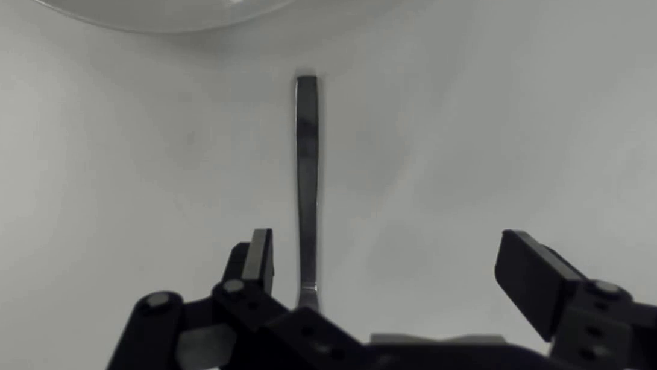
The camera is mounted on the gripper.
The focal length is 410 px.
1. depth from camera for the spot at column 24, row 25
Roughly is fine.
~0.20 m
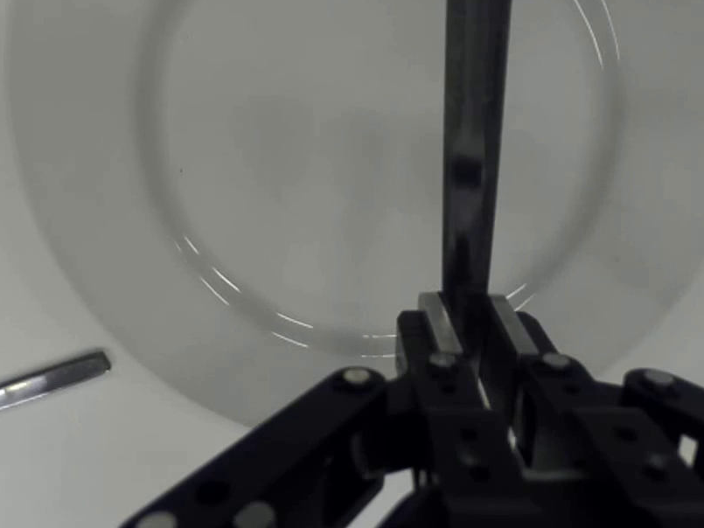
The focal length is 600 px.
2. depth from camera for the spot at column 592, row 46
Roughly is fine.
~0.21 m
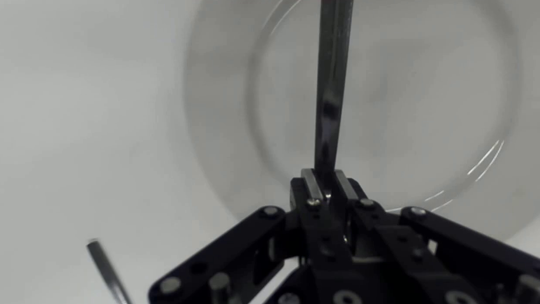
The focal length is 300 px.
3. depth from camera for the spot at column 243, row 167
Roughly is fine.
~0.21 m
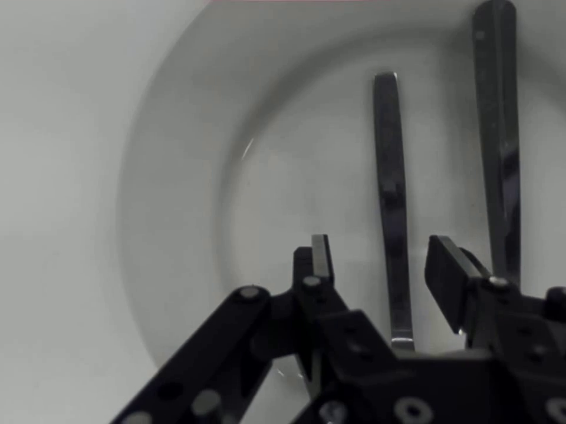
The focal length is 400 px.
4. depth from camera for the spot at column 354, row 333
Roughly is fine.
~0.09 m
